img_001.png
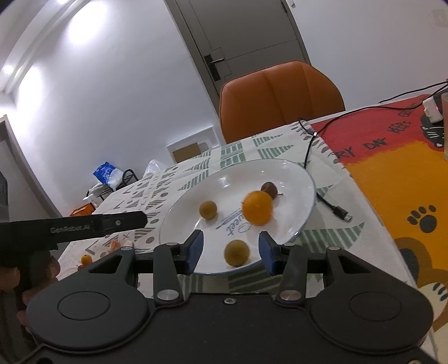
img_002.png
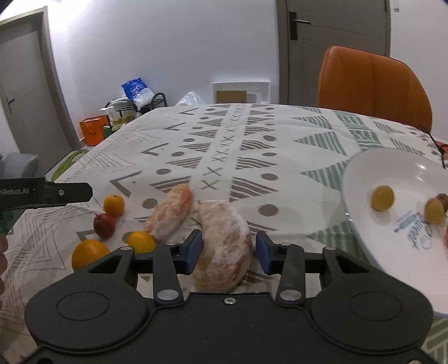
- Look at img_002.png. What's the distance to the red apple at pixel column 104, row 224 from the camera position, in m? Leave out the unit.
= 0.175
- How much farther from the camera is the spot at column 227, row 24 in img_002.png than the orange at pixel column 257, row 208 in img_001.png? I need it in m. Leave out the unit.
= 0.991
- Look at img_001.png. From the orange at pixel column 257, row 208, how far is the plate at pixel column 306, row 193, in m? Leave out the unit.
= 0.059
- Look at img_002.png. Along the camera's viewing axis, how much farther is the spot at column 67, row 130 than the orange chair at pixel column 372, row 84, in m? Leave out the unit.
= 1.411
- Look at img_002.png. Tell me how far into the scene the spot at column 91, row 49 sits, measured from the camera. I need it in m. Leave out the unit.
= 1.480
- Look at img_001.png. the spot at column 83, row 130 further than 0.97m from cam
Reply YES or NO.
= YES
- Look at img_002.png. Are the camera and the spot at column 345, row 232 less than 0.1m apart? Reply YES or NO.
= NO
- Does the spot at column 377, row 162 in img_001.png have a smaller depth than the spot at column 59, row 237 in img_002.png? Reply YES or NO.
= NO
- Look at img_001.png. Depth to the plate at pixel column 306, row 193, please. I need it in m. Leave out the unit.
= 0.226
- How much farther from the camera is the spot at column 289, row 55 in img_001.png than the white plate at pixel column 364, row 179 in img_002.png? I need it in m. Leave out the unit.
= 1.211
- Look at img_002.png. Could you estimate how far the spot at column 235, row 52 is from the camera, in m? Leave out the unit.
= 1.360
